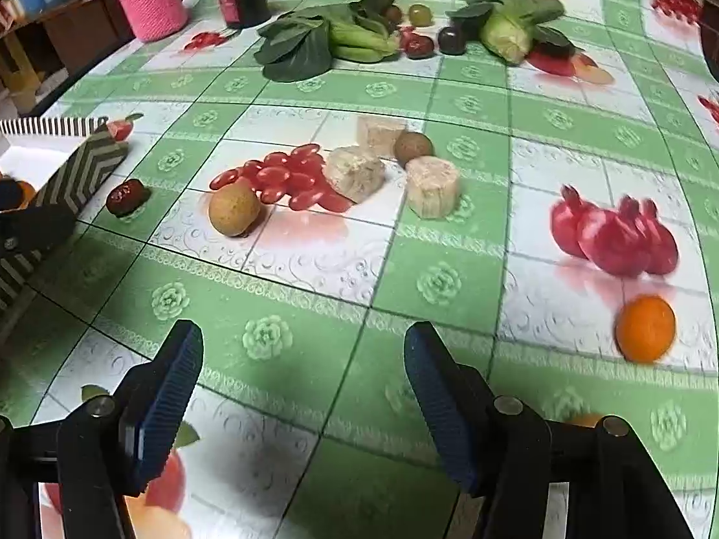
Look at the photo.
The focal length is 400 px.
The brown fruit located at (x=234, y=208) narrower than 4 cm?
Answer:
Yep.
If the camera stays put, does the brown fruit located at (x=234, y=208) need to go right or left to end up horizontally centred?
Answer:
Right.
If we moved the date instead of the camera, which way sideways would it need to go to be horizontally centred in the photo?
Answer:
Right.
